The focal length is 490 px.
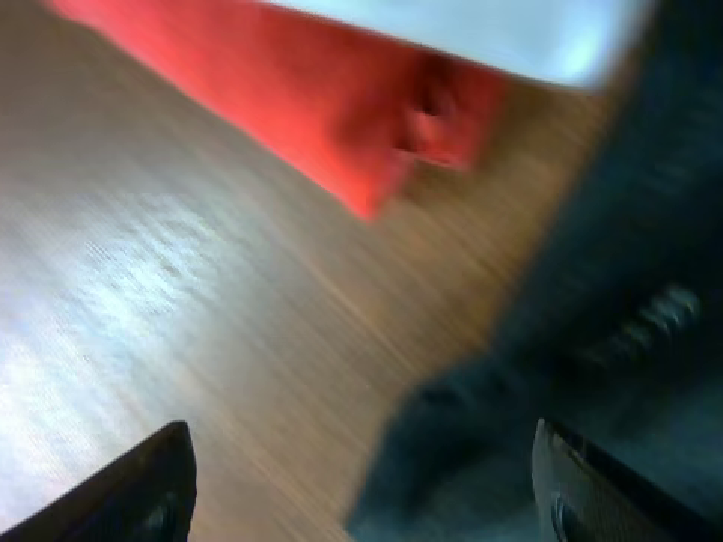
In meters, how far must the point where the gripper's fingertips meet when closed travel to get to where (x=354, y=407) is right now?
0.080

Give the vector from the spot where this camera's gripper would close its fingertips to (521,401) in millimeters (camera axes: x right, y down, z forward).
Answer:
(50, 7, 57)

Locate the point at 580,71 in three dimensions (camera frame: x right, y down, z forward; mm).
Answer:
(42, -38, 92)

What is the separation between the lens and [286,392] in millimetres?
184

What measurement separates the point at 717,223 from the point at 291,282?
13.0 centimetres

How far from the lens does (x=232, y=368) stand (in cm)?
19.1

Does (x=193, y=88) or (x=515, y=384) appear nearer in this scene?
(x=193, y=88)

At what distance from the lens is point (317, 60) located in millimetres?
115

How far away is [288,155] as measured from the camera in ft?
0.434

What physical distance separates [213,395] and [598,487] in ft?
0.522

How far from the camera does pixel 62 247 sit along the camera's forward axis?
0.705 feet

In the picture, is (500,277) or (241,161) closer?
(500,277)

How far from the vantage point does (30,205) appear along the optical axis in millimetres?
218

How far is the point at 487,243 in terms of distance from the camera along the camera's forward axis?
15.0 centimetres

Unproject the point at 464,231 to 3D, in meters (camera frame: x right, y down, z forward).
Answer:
(0.032, -0.012, 0.152)

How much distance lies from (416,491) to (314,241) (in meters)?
0.094

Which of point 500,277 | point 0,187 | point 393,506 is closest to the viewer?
point 500,277

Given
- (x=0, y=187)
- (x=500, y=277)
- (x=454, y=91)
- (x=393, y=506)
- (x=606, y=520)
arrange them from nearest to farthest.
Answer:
(x=606, y=520)
(x=454, y=91)
(x=500, y=277)
(x=393, y=506)
(x=0, y=187)

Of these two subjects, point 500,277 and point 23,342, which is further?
point 23,342

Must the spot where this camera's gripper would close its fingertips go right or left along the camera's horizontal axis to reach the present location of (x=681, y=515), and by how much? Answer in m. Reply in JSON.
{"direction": "right", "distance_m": 0.039}

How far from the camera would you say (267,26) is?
0.113 meters

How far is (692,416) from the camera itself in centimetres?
13.6

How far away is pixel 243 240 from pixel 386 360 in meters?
0.068

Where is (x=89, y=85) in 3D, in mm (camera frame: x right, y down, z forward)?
(-110, -75, 197)

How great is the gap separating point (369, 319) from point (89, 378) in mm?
139

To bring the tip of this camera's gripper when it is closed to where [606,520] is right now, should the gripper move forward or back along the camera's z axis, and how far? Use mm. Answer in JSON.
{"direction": "back", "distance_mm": 28}

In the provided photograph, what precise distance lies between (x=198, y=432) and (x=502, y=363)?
0.127 m
